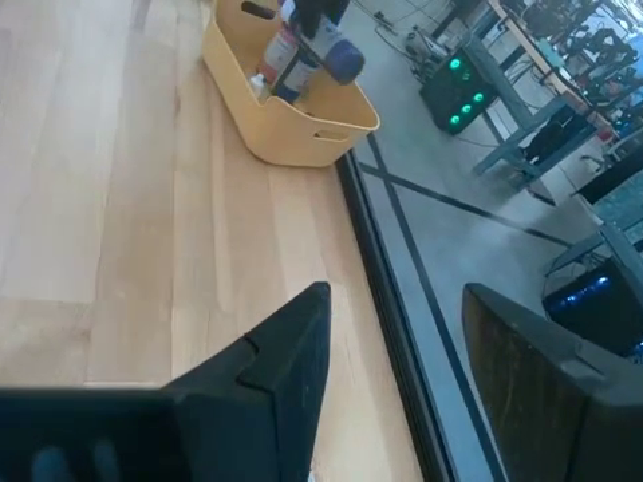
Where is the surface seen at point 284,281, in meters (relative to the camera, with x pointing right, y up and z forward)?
(-0.030, -0.034, 0.364)

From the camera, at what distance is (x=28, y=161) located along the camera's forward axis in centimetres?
29.9

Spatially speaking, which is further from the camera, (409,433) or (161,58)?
(161,58)

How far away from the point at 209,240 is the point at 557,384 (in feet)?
1.010

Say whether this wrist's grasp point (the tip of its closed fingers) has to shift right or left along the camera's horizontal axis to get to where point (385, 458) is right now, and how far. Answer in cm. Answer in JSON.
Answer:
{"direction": "right", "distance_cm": 2.9}

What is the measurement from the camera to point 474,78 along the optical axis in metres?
3.015

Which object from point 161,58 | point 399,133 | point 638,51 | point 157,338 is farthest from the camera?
point 638,51

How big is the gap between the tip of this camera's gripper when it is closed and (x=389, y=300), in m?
0.300

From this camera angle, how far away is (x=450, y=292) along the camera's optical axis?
201.7cm

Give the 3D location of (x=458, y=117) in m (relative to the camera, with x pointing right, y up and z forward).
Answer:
(1.008, 0.908, 3.116)

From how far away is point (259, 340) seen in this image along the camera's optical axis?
7.6cm

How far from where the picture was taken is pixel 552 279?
8.856 ft

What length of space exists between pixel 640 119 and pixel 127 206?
4.057 meters

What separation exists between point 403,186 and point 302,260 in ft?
6.686

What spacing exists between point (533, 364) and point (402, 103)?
3.171 metres

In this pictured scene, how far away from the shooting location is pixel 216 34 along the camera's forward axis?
1.439 feet

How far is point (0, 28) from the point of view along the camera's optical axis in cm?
34.9

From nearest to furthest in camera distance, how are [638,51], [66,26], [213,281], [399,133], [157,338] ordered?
[157,338] → [213,281] → [66,26] → [399,133] → [638,51]

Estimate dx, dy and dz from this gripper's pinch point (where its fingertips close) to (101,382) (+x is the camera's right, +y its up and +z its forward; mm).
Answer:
(-138, -60, 138)

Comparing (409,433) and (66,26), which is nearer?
(409,433)

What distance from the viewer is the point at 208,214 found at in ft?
1.180

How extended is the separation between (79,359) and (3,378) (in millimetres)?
33

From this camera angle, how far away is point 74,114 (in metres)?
0.342

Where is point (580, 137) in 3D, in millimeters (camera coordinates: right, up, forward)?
(1937, 776, 3100)

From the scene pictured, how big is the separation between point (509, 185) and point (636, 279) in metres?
1.433

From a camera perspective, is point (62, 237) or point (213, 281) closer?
point (62, 237)

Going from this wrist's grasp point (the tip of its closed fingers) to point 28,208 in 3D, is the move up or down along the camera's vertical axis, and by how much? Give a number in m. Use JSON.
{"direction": "up", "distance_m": 0.038}
